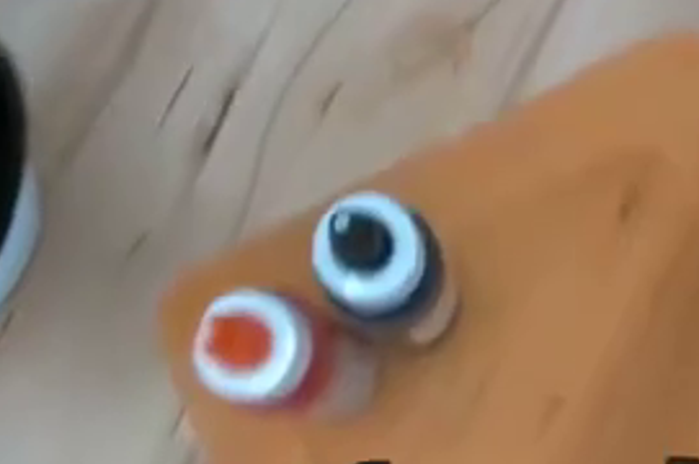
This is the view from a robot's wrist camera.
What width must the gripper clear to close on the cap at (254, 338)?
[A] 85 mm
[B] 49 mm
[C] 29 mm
C
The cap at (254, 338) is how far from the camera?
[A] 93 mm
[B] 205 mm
B
